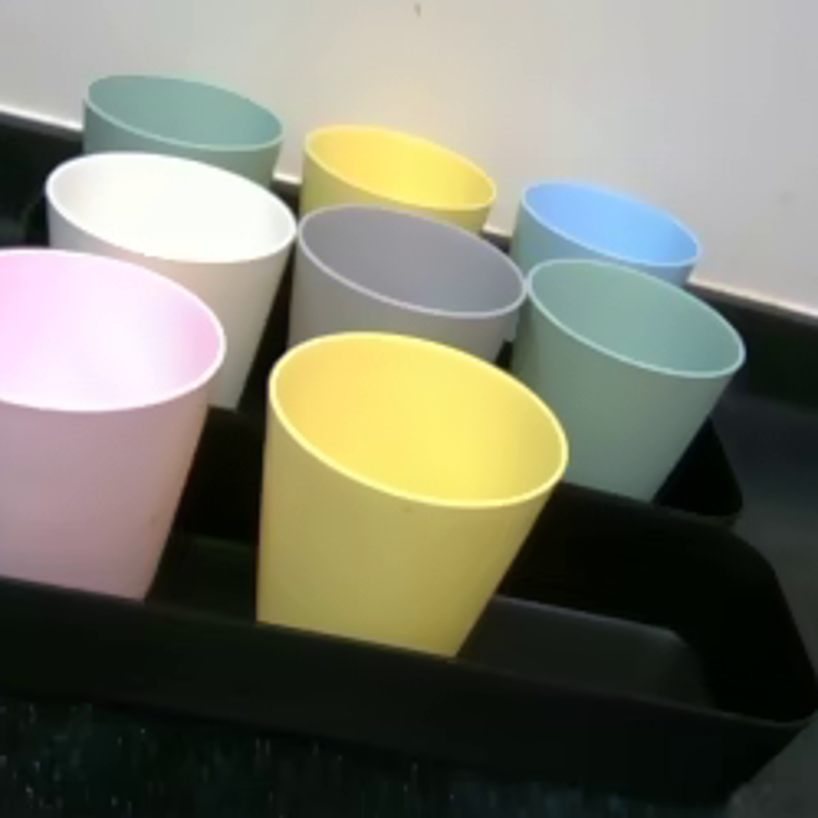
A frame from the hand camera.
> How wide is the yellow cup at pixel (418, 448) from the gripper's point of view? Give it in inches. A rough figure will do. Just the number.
3
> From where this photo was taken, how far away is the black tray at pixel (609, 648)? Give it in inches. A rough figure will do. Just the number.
15
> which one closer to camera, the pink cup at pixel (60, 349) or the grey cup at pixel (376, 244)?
pink cup
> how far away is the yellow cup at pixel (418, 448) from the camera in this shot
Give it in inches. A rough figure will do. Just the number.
13
